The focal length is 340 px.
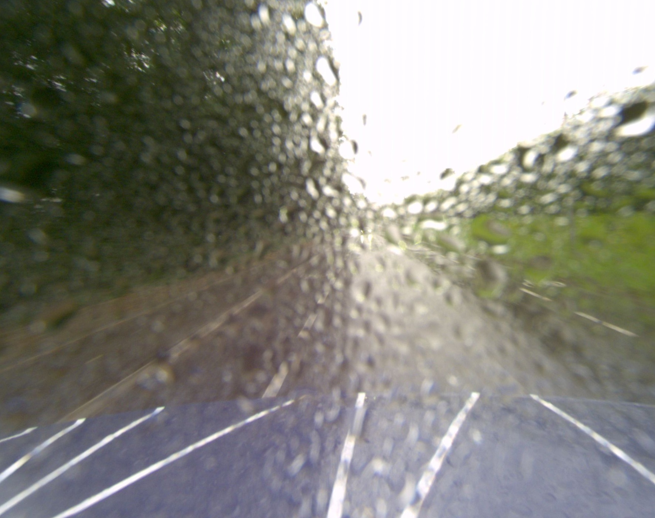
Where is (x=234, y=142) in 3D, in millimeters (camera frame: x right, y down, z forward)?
(-2593, -3360, 9676)

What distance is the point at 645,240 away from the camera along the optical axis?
7.23 m

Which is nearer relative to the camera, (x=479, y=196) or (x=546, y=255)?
(x=546, y=255)

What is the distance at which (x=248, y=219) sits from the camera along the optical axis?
12696 mm

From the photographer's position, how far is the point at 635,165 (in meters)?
8.67

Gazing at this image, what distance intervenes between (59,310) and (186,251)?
3241mm

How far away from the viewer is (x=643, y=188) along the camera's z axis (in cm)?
851

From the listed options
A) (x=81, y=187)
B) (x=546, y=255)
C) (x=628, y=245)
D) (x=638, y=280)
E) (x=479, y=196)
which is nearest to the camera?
(x=81, y=187)

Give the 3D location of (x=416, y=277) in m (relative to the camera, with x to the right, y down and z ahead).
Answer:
(2.70, 0.52, 9.88)

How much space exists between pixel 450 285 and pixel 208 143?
7.95m

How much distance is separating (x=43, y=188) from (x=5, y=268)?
1345 millimetres

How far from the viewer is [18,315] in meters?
5.43

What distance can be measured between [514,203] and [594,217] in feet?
20.6

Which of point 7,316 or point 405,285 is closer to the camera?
point 7,316

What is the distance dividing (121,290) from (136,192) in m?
2.26

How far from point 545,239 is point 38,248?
13.0 meters

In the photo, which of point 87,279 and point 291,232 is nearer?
point 87,279

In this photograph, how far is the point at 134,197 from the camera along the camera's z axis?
6.60m

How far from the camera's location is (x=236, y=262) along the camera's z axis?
12.4 m

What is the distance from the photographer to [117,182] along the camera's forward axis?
6.02 m

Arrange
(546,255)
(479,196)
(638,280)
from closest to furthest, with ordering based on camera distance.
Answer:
(638,280) → (546,255) → (479,196)

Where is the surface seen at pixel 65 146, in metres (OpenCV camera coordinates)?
(-3.60, -1.59, 4.97)

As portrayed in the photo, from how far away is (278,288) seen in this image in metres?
9.30
